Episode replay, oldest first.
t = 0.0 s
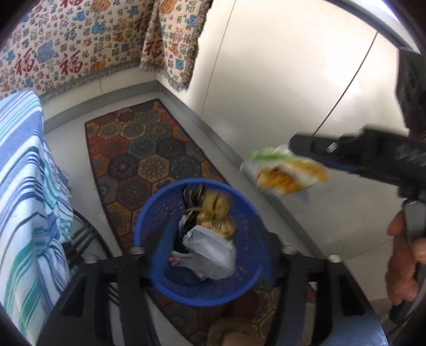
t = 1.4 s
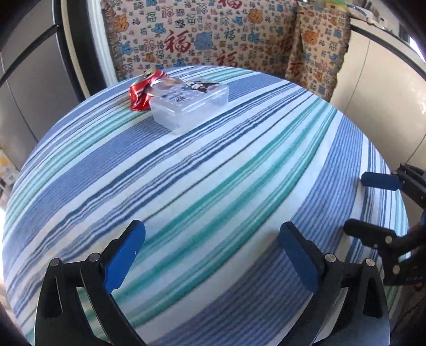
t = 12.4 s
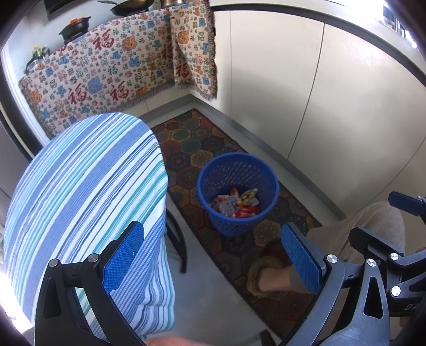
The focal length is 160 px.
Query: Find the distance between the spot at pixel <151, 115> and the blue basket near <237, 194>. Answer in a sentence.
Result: distance from the spot at pixel <151, 115> to the blue basket near <237, 194> is roughly 87.4 centimeters
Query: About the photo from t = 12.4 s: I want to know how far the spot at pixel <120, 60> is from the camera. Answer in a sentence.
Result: The camera is separated from the spot at pixel <120, 60> by 65.2 centimeters.
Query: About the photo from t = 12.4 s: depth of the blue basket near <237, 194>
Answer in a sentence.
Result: The blue basket near <237, 194> is at a depth of 68.6 centimeters.
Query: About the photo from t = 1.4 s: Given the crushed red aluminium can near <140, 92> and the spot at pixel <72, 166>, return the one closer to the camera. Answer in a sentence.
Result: Comparing how far the crushed red aluminium can near <140, 92> and the spot at pixel <72, 166> are from the camera, the nearer is the spot at pixel <72, 166>.
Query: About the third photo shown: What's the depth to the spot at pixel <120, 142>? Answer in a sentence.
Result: Along the camera's viewing axis, the spot at pixel <120, 142> is 33.4 centimeters out.
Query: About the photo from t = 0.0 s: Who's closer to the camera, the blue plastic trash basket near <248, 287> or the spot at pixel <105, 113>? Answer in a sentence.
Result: Comparing how far the blue plastic trash basket near <248, 287> and the spot at pixel <105, 113> are from the camera, the nearer is the blue plastic trash basket near <248, 287>.
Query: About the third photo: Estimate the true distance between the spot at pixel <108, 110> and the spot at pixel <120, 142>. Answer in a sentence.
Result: The estimated distance from the spot at pixel <120, 142> to the spot at pixel <108, 110> is 74.6 centimeters.
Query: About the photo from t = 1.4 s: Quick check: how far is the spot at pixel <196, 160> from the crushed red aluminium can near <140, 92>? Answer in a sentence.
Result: The spot at pixel <196, 160> and the crushed red aluminium can near <140, 92> sit about 15.3 centimeters from each other.
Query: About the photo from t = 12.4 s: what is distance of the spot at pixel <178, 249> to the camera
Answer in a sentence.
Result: In camera coordinates, the spot at pixel <178, 249> has a depth of 58.7 centimeters.
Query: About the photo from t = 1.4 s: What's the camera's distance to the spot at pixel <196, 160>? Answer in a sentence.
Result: Measured from the camera, the spot at pixel <196, 160> is 15.4 centimeters away.
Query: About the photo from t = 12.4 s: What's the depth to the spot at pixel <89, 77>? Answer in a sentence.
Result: The camera is separated from the spot at pixel <89, 77> by 59.7 centimeters.
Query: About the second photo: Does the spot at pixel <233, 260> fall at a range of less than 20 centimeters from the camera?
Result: yes
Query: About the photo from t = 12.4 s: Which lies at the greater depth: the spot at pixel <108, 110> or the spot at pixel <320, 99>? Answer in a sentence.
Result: When the spot at pixel <108, 110> and the spot at pixel <320, 99> are compared by camera distance, the farther is the spot at pixel <108, 110>.
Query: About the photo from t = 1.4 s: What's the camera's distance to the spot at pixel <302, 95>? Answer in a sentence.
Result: Seen from the camera, the spot at pixel <302, 95> lies at a depth of 26.2 centimeters.
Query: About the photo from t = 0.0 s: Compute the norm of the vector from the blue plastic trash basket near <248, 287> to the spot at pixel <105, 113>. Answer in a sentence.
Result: The estimated distance from the spot at pixel <105, 113> to the blue plastic trash basket near <248, 287> is 101.3 centimeters.
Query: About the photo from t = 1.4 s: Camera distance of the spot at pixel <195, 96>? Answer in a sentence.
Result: Looking through the camera, the spot at pixel <195, 96> is about 16.3 centimeters away.
